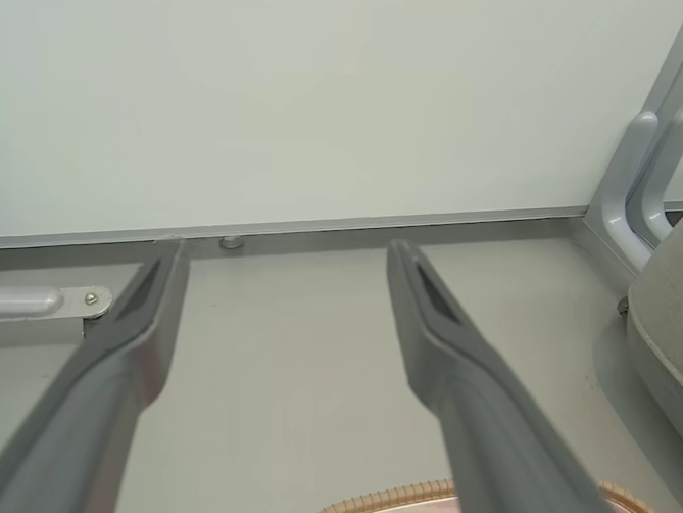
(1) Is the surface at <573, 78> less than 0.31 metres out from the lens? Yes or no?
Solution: no
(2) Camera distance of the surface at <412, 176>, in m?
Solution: Approximately 0.701 metres.
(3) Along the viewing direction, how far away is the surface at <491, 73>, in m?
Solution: It's about 0.623 metres away.
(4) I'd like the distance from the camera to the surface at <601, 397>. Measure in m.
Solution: The surface at <601, 397> sits about 0.653 metres away.
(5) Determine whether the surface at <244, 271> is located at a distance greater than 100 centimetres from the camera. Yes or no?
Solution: no
